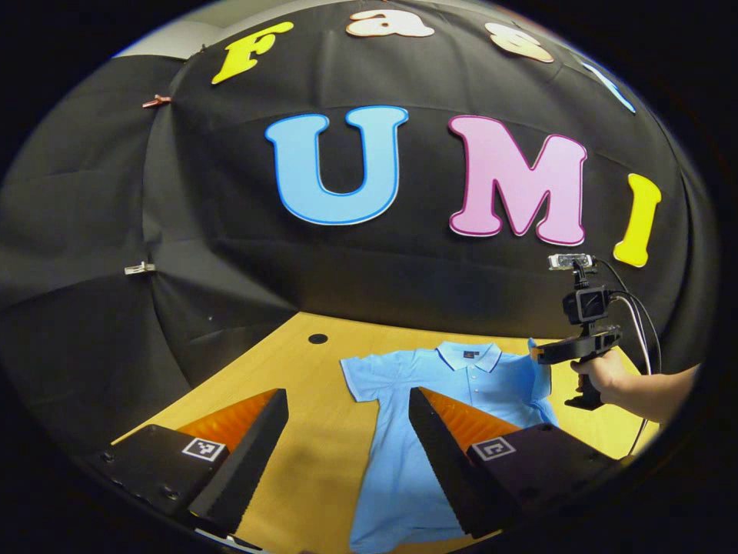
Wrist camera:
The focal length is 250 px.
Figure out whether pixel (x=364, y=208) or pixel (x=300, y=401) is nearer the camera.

pixel (x=300, y=401)

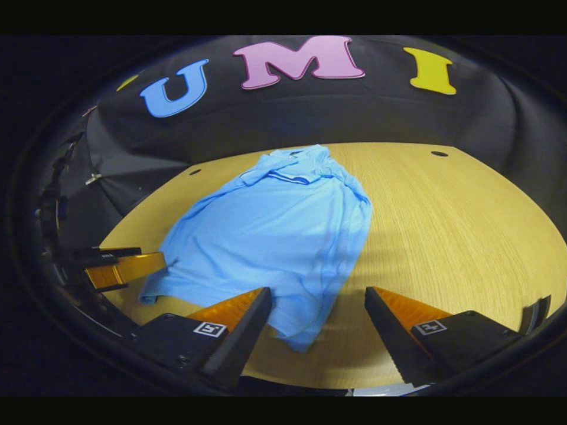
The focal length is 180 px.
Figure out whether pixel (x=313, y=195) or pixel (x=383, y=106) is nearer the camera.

pixel (x=313, y=195)

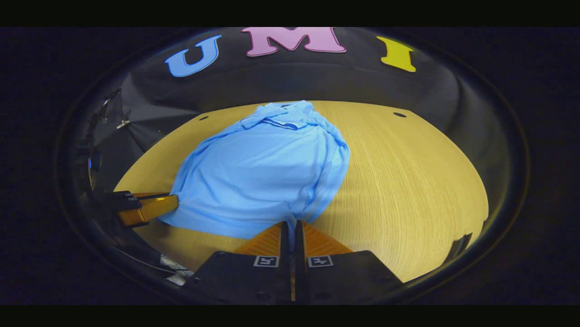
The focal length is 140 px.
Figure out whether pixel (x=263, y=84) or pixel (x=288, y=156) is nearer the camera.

pixel (x=288, y=156)

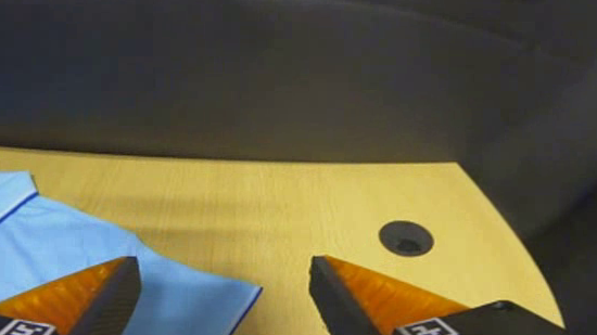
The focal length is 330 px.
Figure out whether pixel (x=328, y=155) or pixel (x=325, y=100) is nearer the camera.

pixel (x=325, y=100)

